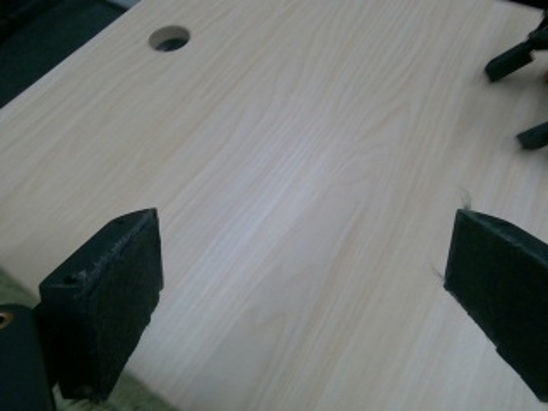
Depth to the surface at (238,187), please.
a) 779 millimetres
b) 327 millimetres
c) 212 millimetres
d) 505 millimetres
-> b) 327 millimetres
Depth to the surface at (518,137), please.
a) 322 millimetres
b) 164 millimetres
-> a) 322 millimetres
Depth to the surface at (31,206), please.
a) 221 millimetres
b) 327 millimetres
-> b) 327 millimetres
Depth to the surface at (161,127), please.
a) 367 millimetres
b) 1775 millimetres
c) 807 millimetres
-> a) 367 millimetres
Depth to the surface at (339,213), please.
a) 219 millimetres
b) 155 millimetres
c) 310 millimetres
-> c) 310 millimetres
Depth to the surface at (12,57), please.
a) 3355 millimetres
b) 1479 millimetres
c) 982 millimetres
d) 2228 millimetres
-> b) 1479 millimetres
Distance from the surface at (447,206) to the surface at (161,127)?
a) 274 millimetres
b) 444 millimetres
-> a) 274 millimetres
